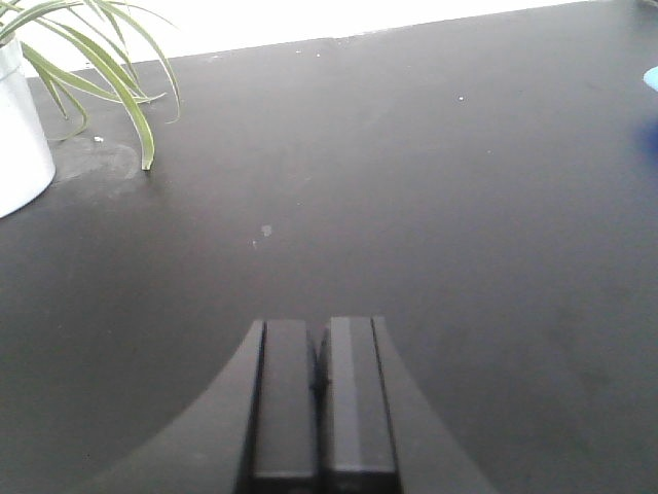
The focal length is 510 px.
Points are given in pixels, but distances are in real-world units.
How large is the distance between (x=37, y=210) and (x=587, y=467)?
0.451 m

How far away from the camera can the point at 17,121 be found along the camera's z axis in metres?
0.449

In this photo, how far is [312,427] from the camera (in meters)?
0.086

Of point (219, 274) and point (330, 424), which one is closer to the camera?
point (330, 424)

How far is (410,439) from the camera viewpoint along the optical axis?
7.7 centimetres

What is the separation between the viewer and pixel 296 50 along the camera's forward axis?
736 mm

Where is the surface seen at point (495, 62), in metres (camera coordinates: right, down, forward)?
(0.209, -0.192, 0.603)

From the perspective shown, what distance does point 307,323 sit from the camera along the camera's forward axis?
0.998 feet

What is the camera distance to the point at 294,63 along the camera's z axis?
27.23 inches

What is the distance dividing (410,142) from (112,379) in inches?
12.43

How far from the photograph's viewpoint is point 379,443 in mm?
79

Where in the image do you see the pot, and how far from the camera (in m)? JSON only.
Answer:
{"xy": [19, 134], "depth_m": 0.452}

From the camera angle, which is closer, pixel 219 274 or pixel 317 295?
pixel 317 295

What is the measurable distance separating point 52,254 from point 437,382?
1.004 ft

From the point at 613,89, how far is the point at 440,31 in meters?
0.285

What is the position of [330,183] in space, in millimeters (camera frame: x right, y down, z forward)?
(10, -35, 429)

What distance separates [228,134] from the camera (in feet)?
1.756

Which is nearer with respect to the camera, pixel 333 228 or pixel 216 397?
pixel 216 397
